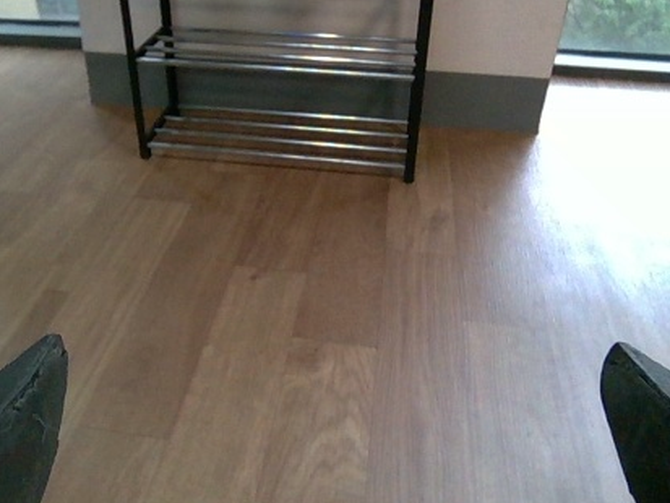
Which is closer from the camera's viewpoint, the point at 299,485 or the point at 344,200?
the point at 299,485

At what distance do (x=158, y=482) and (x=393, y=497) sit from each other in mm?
243

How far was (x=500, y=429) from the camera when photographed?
0.749 meters

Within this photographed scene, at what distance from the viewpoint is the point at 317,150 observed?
122.8 cm

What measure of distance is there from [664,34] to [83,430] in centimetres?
135.8

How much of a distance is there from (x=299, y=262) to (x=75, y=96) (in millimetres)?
768

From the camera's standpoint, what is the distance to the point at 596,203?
1.120 meters

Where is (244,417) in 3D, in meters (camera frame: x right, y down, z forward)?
(-0.105, 0.189, 0.743)

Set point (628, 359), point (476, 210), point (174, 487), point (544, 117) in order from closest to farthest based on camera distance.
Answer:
point (628, 359), point (174, 487), point (476, 210), point (544, 117)

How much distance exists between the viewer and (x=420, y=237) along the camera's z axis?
3.379ft

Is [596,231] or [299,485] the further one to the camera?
[596,231]

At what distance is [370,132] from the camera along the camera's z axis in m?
1.271

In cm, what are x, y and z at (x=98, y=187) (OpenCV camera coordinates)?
(-42.0, -11.3, 111.2)

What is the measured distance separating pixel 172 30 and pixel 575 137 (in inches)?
32.25

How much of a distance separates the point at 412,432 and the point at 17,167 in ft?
2.853

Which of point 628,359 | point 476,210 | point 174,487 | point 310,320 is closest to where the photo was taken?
point 628,359

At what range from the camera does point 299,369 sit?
0.807 metres

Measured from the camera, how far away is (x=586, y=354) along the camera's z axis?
0.847 metres

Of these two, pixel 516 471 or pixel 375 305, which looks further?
pixel 375 305

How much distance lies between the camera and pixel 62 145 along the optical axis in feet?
4.005

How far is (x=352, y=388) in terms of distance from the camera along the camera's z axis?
30.93 inches

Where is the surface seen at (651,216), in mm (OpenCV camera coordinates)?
(515, -59, 1093)

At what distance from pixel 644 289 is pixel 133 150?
2.953 feet
